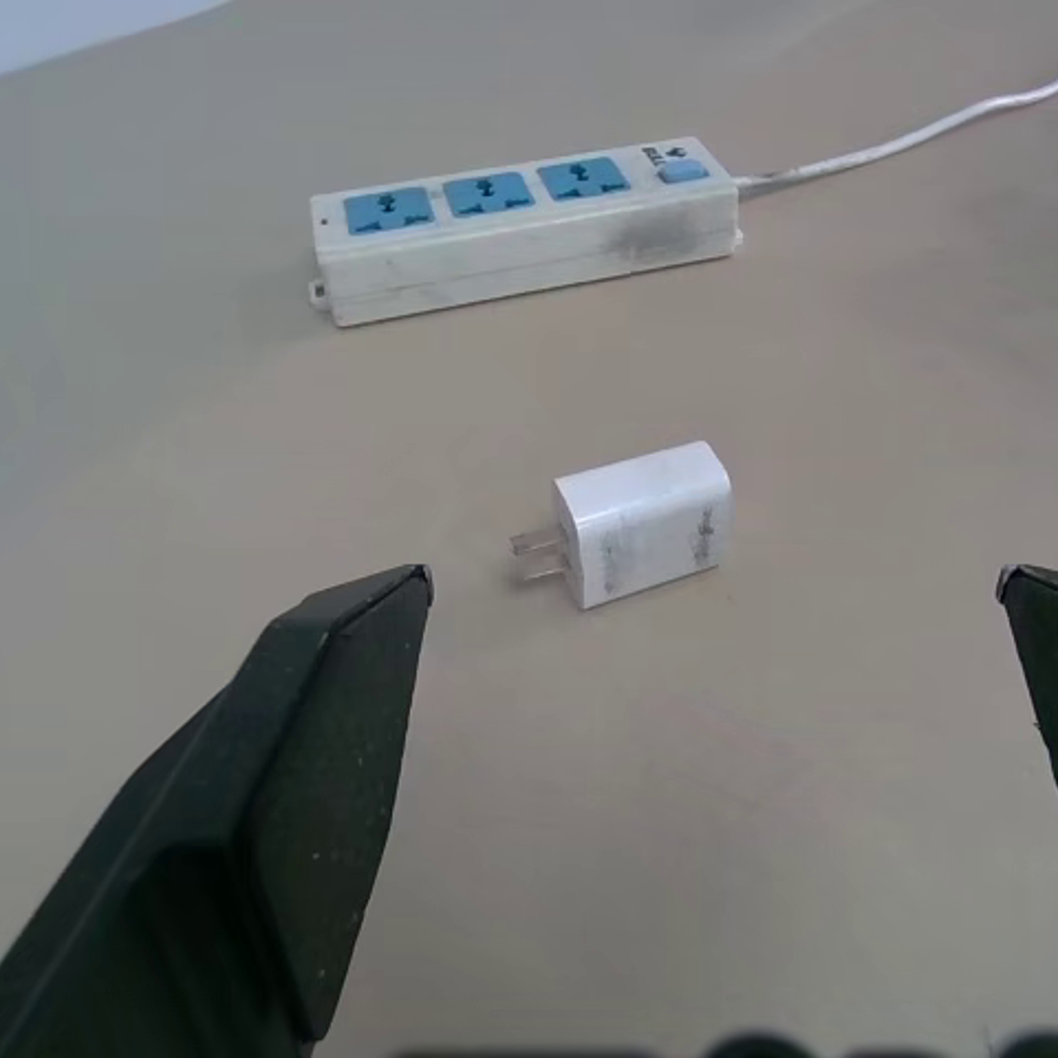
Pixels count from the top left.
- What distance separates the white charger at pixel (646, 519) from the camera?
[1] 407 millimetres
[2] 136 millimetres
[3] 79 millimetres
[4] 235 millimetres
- 4
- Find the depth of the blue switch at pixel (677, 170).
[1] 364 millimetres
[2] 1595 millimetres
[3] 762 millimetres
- 1
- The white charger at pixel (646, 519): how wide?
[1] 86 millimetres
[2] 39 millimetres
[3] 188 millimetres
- 2
